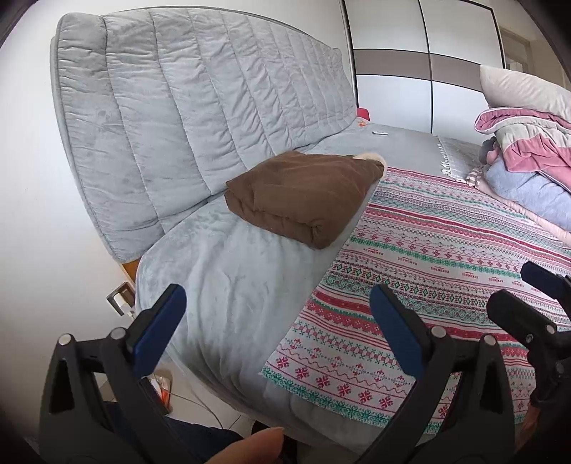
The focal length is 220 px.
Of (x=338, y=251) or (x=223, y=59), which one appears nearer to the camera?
(x=338, y=251)

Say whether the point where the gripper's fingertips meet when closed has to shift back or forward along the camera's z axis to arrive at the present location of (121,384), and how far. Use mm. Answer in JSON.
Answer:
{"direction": "back", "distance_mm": 91}

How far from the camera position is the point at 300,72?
80.7 centimetres

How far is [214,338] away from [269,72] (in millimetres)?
812

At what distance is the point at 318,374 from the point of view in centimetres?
21.6

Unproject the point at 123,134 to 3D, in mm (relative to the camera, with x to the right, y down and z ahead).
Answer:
(-309, -187, 330)

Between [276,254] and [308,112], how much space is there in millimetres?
738

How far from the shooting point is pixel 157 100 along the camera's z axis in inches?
14.82

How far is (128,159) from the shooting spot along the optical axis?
34.7cm

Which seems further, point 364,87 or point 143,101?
point 364,87

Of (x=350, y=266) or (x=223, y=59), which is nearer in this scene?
(x=350, y=266)

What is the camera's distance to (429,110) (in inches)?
58.27

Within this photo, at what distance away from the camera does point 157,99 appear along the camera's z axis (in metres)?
0.374

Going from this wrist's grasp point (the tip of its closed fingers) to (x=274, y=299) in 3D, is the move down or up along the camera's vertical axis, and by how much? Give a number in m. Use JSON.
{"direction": "down", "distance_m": 0.070}

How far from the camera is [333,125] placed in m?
1.055

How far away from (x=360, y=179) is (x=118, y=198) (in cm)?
54.6

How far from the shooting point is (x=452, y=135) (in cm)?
144.9

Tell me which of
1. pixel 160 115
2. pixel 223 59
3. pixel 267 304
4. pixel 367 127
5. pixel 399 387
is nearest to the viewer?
pixel 399 387

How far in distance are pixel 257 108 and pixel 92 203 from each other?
540 millimetres

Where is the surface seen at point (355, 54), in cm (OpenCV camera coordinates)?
(76.2, -170.6, 155.2)

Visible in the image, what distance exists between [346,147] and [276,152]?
0.377m

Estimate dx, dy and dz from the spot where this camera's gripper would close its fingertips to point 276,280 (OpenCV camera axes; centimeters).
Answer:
(-0.2, 4.7, 20.8)

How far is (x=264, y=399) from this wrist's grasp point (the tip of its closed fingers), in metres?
0.194

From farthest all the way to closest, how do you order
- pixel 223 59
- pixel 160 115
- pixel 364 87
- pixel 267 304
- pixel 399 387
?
pixel 364 87
pixel 223 59
pixel 160 115
pixel 267 304
pixel 399 387

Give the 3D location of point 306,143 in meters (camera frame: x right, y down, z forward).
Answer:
(0.113, -0.343, 0.840)

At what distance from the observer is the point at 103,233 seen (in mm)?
318

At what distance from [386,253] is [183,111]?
20.93 inches
